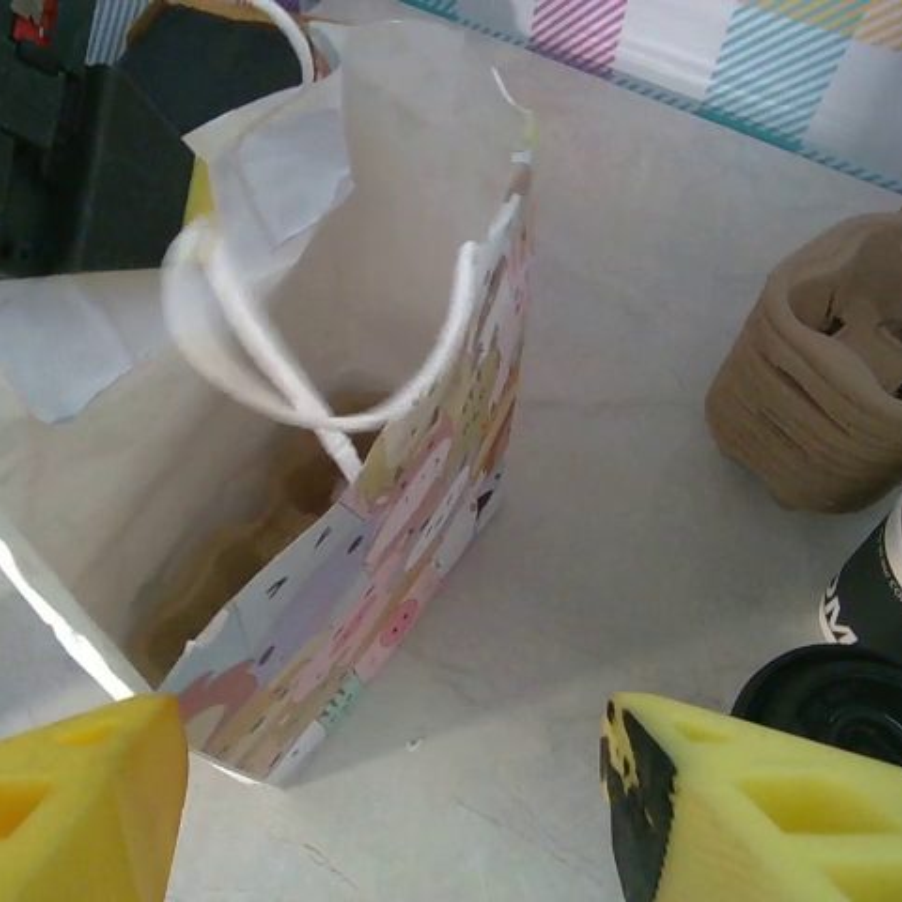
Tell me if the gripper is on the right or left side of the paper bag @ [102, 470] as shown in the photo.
right

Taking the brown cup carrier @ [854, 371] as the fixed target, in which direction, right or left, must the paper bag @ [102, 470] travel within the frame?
right

